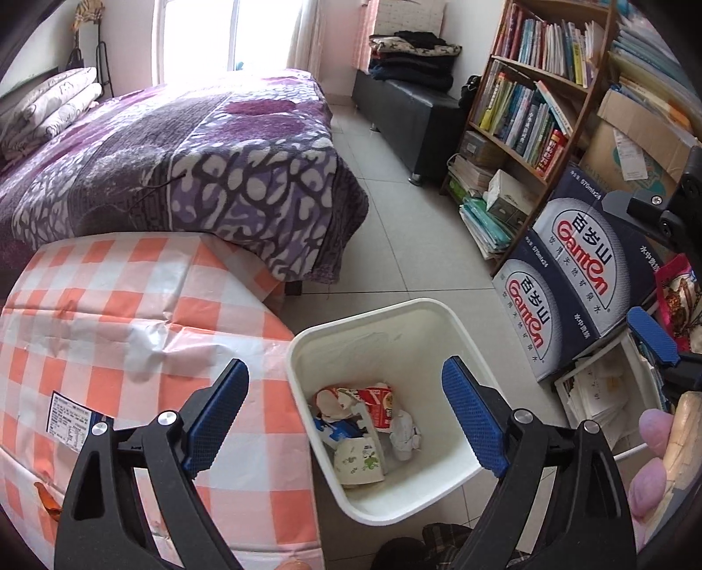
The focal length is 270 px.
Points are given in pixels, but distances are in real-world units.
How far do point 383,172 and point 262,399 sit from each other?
1.133 meters

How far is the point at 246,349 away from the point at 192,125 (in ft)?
1.642

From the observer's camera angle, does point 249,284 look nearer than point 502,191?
Yes

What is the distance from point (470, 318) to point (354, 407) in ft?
1.416

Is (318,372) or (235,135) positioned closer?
(318,372)

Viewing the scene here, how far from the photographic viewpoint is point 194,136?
397 millimetres

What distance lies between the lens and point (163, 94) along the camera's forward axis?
0.748 metres

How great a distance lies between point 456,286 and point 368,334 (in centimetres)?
50.9

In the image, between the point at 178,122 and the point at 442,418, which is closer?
the point at 442,418

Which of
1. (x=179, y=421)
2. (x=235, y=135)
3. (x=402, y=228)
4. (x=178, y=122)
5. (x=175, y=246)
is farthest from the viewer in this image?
(x=402, y=228)

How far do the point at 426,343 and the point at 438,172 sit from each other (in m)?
0.912

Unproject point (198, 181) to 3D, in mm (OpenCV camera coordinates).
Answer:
(-231, -171, 355)

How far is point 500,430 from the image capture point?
0.206 feet

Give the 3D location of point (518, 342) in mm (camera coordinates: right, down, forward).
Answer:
(498, 150, 656)

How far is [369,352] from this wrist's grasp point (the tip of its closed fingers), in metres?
0.263

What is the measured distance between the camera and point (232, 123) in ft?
1.439

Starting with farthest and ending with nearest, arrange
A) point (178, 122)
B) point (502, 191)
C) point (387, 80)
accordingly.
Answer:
point (387, 80), point (502, 191), point (178, 122)

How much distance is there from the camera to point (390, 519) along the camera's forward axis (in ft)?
0.573

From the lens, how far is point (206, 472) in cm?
18.0

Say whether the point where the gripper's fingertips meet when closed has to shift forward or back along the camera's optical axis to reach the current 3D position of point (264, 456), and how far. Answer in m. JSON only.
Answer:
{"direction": "forward", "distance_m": 0.072}

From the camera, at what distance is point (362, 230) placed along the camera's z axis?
2.752 ft

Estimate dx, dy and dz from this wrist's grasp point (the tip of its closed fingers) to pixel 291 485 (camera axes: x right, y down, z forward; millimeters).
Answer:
(-48, 139, 61)

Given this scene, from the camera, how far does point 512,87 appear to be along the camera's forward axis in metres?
0.582

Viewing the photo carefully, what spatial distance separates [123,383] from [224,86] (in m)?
1.062

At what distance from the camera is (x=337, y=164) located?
16.77 inches

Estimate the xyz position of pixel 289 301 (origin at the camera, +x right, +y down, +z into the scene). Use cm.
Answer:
(-13.3, 2.7, 62.6)

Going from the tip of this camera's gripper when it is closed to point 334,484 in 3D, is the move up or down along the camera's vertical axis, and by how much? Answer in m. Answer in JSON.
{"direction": "down", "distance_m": 0.137}
